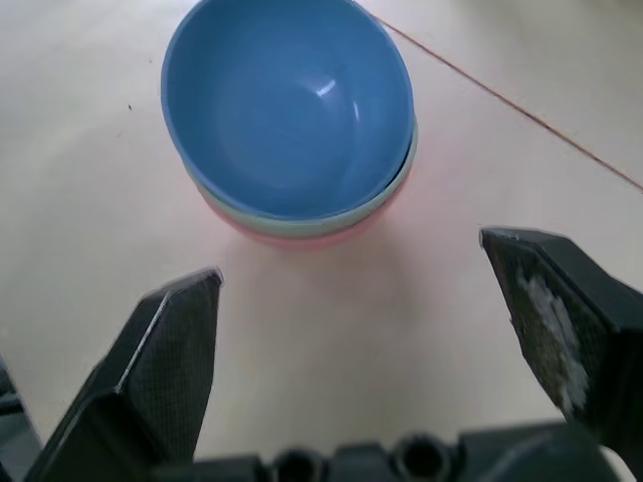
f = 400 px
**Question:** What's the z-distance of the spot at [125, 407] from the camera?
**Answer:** 6.1 cm

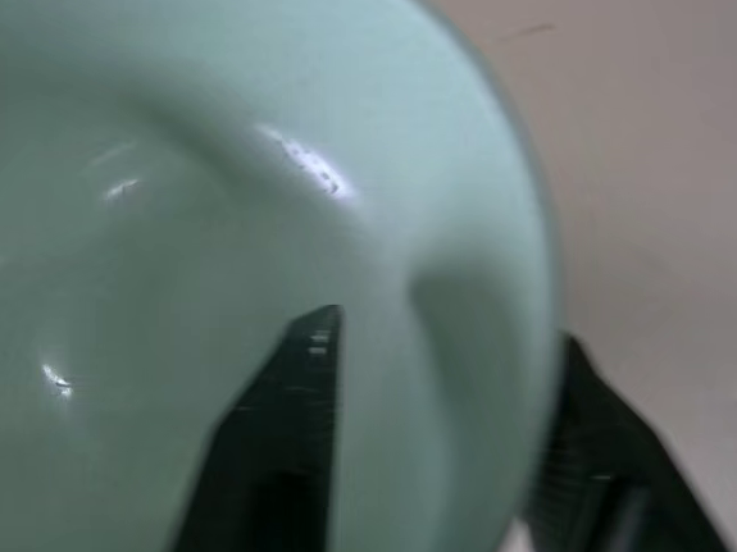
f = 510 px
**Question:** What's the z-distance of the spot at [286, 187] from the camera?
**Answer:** 11.8 cm

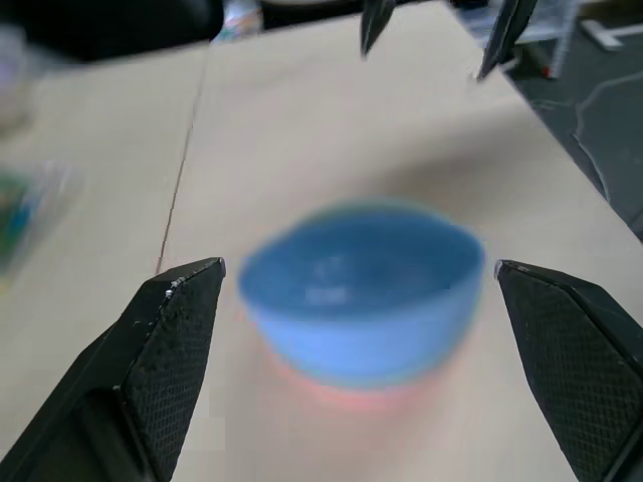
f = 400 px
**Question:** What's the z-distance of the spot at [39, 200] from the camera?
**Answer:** 35.4 cm

